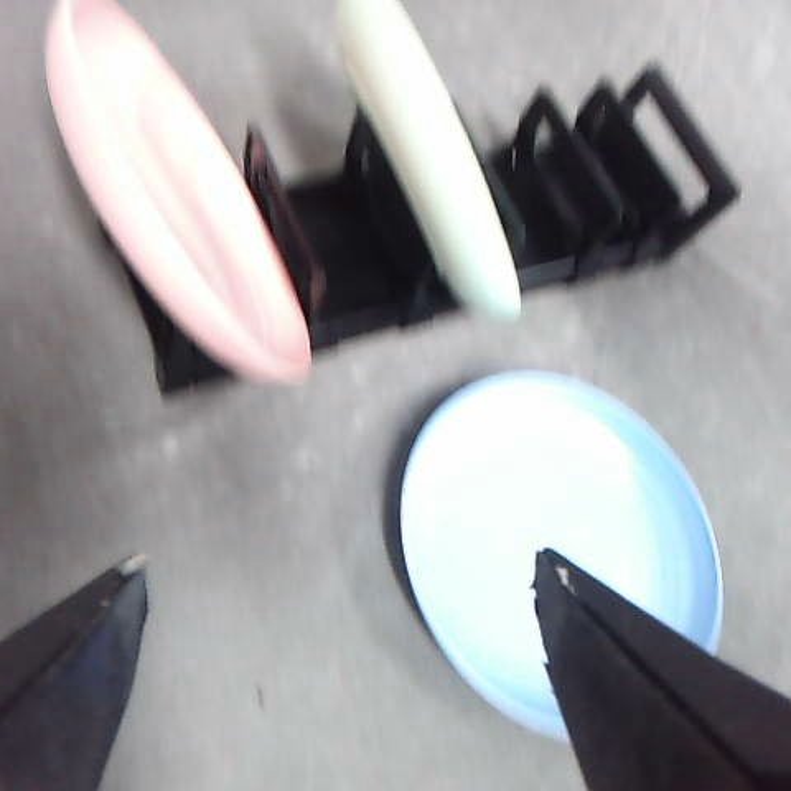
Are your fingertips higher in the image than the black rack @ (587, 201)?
No
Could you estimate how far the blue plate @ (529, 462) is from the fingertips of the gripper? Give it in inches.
14.3 inches
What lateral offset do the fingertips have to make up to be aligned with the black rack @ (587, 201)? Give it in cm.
Right 16.5 centimeters
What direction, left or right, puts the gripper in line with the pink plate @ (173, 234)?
Left
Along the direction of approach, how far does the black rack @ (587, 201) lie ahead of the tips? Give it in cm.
41.7 centimeters
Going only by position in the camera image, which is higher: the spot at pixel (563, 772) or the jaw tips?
The jaw tips
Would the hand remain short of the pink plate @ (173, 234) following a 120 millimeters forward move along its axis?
Yes
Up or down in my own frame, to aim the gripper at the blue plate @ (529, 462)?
Down
